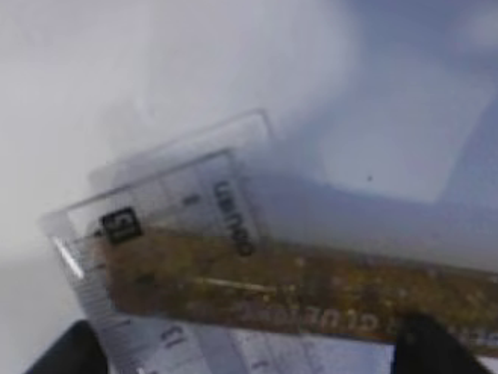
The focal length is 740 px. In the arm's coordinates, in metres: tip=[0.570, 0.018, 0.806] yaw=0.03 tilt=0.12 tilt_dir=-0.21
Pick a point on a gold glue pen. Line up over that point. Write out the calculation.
Gold glue pen: at (270, 286)
Where the gripper would land: (246, 333)
Gap right in the image ≈ 0.004 m
Gap up in the image ≈ 0.009 m
Image right, in the arm's axes = (cos(yaw), sin(yaw)) = (cos(0.03), sin(0.03)) = (1.000, 0.030)
Image up, in the arm's axes = (-sin(yaw), cos(yaw)) = (-0.030, 1.000)
Move = gap right × image right + gap up × image up = 0.004 × (1.000, 0.030) + 0.009 × (-0.030, 1.000) = (0.004, 0.009) m
New position = tip + move = (0.570, 0.018) + (0.004, 0.009) = (0.574, 0.027) m
Length of the move = √(0.004² + 0.009²) = 0.010 m
Lined up before moving (within 0.02 m)? 0.010 < 0.02, so yes
